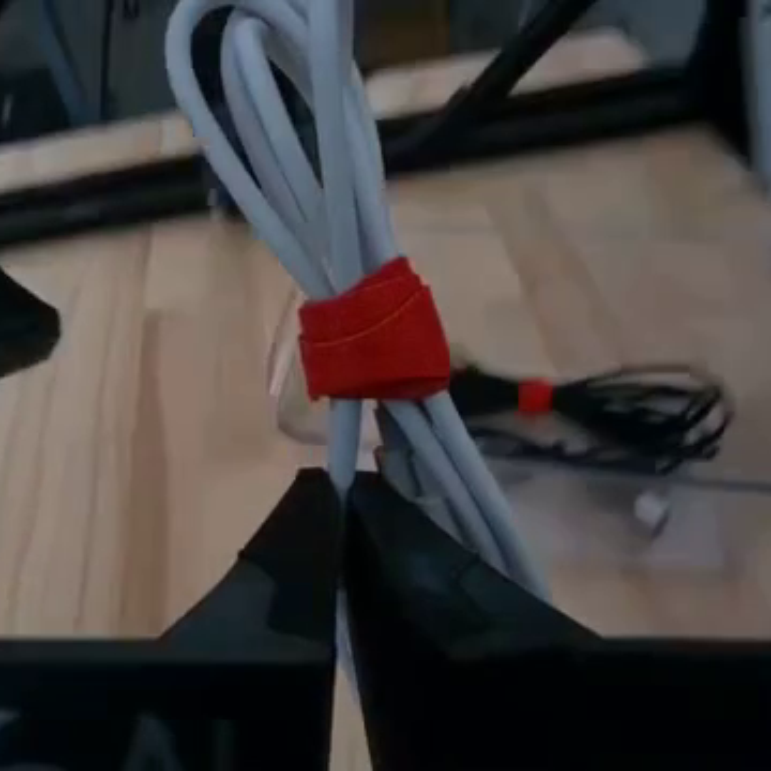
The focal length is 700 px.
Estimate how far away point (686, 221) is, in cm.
50.5
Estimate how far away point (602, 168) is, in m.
0.56
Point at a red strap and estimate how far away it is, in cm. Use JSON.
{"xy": [373, 333], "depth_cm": 9.6}
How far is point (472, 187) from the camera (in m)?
0.57
